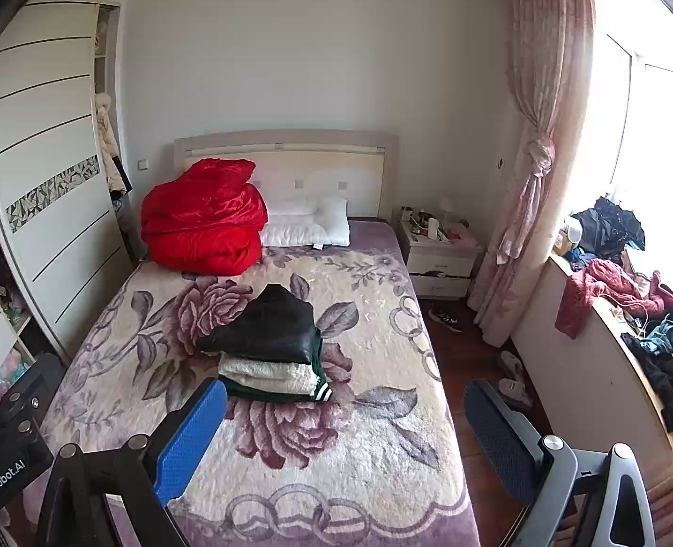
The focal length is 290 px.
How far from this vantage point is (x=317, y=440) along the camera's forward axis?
57.3 cm

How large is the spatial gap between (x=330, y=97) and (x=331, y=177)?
394mm

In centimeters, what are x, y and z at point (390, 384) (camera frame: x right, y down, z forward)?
(14.2, 29.1, 71.6)

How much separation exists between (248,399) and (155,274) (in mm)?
762

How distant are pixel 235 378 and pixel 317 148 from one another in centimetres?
105.1

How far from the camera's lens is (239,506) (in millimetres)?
422

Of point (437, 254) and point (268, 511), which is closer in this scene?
point (268, 511)

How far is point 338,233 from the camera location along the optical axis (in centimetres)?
128.0

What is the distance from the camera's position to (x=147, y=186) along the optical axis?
1.32 meters

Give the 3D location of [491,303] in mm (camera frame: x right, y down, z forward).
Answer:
(777, 136, 1295)

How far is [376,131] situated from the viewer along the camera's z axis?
124.4 centimetres

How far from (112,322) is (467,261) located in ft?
5.42

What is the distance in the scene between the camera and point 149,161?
1.24 metres

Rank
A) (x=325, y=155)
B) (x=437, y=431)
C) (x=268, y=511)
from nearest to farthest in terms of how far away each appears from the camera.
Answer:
(x=268, y=511) < (x=437, y=431) < (x=325, y=155)

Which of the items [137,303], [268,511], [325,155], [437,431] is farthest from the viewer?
[325,155]

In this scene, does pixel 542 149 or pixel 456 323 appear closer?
pixel 542 149

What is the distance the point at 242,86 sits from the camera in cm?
108.0

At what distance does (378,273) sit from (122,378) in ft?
3.26

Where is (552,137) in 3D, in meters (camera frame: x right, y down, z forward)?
(0.793, -0.533, 0.768)

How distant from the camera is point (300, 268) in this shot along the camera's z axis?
44.21 inches

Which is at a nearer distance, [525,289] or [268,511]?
[268,511]

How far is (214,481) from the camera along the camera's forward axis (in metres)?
0.46

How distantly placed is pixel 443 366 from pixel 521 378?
414 millimetres
